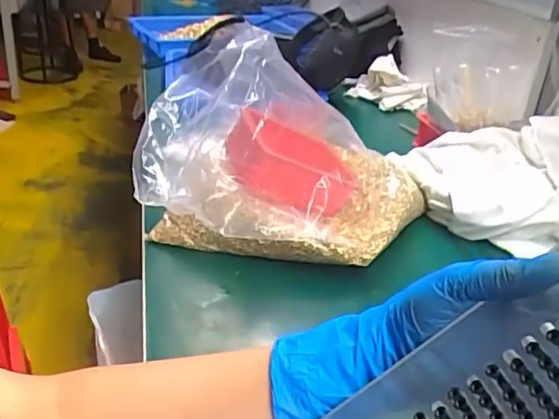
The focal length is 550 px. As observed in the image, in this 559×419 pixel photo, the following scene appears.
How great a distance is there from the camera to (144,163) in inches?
23.71

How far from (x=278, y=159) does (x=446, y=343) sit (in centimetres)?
31.8

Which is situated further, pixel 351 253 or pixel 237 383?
pixel 351 253

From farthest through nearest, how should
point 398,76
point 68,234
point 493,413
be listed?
point 68,234
point 398,76
point 493,413

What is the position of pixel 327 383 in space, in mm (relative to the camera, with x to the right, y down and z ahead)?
(27, 99, 311)

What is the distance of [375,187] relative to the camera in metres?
0.66

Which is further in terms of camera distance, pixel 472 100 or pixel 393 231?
pixel 472 100

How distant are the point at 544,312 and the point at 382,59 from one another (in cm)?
94.1

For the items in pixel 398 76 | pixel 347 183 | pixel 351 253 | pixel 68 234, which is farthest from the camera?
pixel 68 234

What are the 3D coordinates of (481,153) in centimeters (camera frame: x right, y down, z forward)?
(28.2, -7.9, 76.6)

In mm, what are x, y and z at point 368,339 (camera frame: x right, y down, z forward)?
(51, 75, 316)

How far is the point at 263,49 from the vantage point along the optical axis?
2.053 feet

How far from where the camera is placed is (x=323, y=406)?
30.8 centimetres

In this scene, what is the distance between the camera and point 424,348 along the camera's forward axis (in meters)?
0.29

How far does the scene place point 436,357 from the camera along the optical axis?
0.957 feet

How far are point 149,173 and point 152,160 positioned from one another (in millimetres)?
24

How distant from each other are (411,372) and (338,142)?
0.47m

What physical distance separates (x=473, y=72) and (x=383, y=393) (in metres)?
0.64

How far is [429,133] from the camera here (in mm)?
864

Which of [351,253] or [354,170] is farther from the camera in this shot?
[354,170]

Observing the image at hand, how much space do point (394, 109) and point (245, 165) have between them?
667 millimetres

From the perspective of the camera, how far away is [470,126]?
827mm

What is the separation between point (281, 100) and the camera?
626 mm
